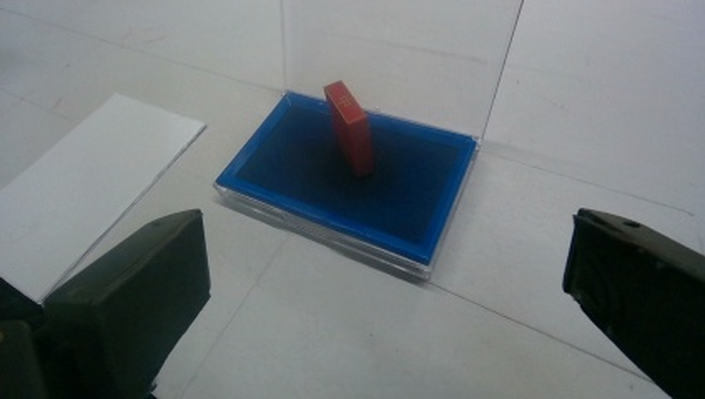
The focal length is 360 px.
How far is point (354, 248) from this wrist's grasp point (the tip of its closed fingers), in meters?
0.085

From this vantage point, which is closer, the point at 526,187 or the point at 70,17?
the point at 526,187

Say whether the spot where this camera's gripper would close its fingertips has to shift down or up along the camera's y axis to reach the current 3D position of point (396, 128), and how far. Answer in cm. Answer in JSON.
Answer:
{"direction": "up", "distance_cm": 4.9}

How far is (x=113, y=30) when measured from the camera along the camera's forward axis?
1.207ft

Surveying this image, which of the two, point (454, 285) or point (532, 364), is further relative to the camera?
point (454, 285)

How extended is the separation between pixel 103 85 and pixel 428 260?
1.049 ft

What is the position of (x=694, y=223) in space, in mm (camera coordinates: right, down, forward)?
(173, 13, 182)

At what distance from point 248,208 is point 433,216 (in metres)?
0.110

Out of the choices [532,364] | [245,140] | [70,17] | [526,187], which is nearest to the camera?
[532,364]

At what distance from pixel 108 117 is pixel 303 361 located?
255 mm

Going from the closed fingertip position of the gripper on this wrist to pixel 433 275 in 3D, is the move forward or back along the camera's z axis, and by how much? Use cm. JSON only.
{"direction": "forward", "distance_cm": 7.1}

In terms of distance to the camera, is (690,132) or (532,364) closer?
(532,364)

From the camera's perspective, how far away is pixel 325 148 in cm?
22.0

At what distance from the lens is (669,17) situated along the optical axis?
270 mm

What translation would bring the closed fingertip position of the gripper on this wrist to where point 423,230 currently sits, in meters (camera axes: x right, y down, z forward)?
(0.027, 0.009, 0.069)

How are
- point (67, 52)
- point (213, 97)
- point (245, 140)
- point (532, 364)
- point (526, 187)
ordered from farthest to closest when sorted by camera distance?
point (67, 52) → point (213, 97) → point (245, 140) → point (526, 187) → point (532, 364)

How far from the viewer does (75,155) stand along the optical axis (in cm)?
26.9

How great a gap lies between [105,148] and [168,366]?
0.588 ft

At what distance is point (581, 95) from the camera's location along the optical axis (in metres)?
0.238

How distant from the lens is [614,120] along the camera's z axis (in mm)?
223

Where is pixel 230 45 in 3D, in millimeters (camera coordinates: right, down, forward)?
(-109, -138, 324)

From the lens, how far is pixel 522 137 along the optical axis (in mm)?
225

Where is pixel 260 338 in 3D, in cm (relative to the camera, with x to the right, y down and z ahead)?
(-4.5, 6.9, 17.7)

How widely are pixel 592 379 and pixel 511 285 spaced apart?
0.159ft

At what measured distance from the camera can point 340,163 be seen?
21.2 centimetres

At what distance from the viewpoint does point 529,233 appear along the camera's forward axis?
190 millimetres

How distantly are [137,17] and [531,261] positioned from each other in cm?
43.3
